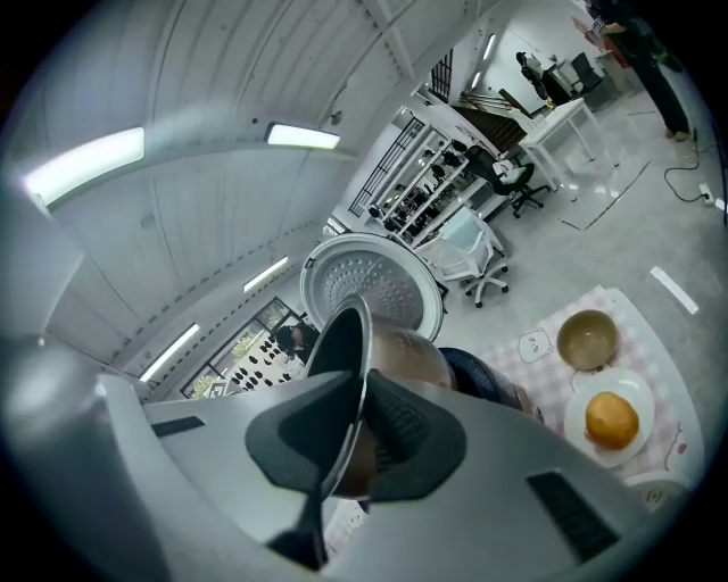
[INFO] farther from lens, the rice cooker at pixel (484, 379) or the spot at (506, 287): the spot at (506, 287)
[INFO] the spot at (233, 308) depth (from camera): 358 centimetres
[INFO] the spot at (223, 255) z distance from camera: 216 centimetres
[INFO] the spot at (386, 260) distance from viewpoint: 26 centimetres
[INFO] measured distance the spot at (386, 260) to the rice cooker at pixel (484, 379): 21 centimetres
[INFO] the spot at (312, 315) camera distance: 36 centimetres
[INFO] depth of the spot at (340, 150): 261 centimetres
